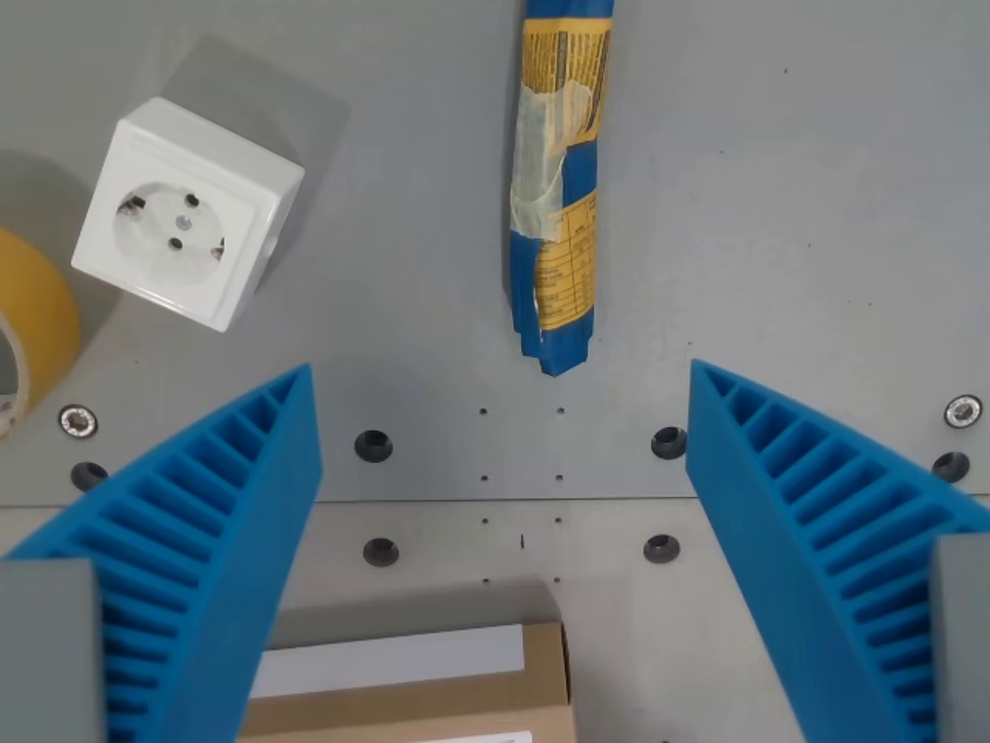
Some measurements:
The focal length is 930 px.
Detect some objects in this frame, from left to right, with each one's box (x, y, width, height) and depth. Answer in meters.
1. yellow tape roll: [0, 228, 80, 215], 0.381 m
2. white power socket: [71, 98, 234, 233], 0.360 m
3. cardboard box: [240, 624, 335, 119], 0.446 m
4. blue and yellow package: [509, 0, 105, 376], 0.335 m

